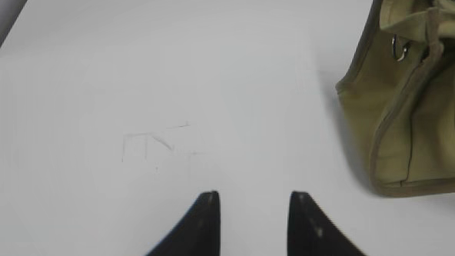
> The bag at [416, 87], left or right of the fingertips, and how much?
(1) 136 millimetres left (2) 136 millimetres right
(2) 136 millimetres right
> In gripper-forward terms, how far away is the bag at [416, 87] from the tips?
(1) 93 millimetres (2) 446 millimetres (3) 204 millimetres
(3) 204 millimetres
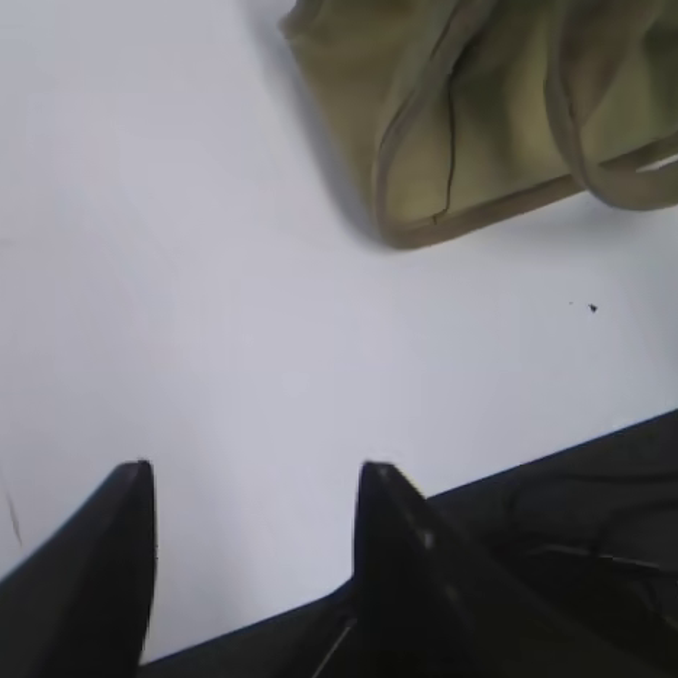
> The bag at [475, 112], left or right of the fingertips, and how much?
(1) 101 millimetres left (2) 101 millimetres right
(2) 101 millimetres right
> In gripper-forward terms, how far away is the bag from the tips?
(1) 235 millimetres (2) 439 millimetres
(1) 235 millimetres
